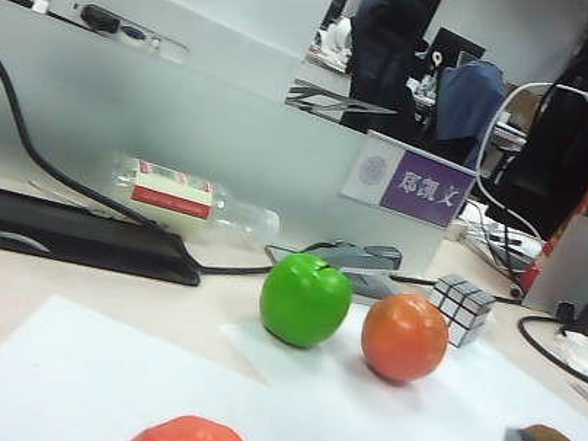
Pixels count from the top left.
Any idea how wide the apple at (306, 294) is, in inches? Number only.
2.9
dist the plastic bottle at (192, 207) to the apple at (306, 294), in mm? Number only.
173
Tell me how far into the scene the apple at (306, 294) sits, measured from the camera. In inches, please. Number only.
22.1
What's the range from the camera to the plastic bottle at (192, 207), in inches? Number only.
26.3
